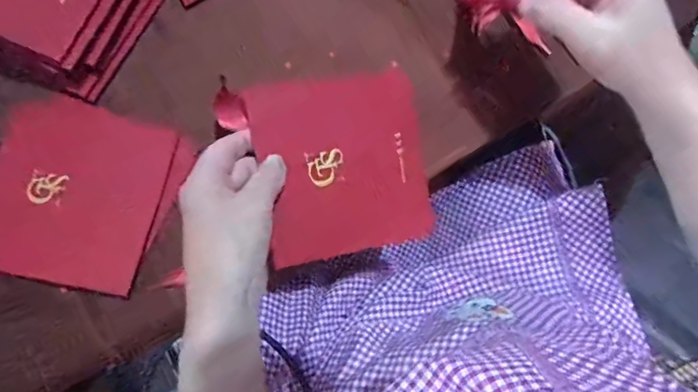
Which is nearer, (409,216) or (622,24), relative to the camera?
(622,24)

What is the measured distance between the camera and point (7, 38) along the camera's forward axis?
1.211 feet

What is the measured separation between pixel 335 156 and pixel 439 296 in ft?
0.544

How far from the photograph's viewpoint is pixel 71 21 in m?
0.386

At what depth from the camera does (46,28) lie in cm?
37.7

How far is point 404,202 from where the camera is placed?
1.274 ft

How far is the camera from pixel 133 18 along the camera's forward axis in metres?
0.419

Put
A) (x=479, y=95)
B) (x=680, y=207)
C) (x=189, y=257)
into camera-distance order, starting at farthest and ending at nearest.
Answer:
(x=479, y=95) > (x=680, y=207) > (x=189, y=257)

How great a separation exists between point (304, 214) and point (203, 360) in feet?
0.412

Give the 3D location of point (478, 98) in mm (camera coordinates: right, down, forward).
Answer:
(117, -89, 418)

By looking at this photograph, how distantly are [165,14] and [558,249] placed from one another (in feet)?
1.411

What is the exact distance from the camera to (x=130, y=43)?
41.9cm

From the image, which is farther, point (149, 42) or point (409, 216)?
point (149, 42)

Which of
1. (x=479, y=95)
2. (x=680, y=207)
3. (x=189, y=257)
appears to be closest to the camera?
(x=189, y=257)

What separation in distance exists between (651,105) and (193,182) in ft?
1.025

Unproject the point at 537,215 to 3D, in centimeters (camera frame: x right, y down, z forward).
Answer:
(17.8, 1.8, 43.7)

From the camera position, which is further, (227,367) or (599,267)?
(599,267)

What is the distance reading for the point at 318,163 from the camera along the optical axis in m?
0.359

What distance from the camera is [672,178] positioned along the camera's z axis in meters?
0.339

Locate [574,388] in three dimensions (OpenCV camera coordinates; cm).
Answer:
(9.6, 8.2, 19.8)

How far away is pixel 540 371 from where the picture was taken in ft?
0.704

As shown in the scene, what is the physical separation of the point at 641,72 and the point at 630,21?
0.036 meters

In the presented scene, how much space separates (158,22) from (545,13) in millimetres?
336
